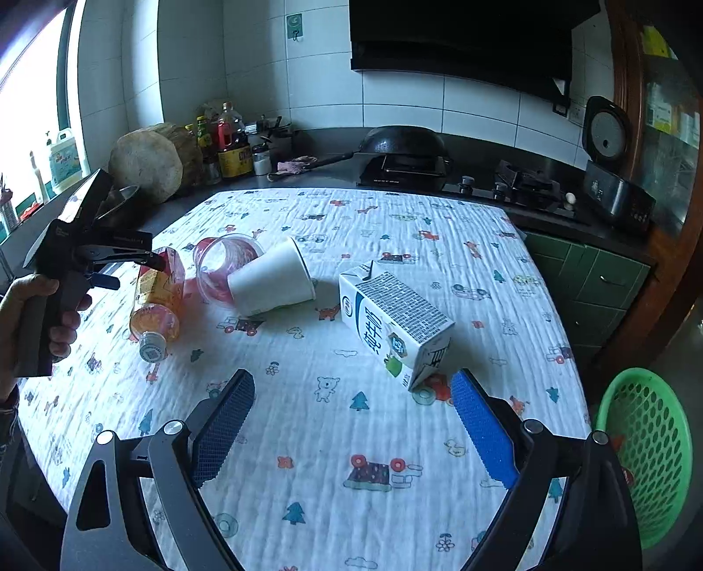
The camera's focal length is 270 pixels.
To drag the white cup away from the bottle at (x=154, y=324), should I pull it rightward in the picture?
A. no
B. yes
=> B.
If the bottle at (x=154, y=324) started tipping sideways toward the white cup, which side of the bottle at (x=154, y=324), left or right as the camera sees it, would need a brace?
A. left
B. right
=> B.
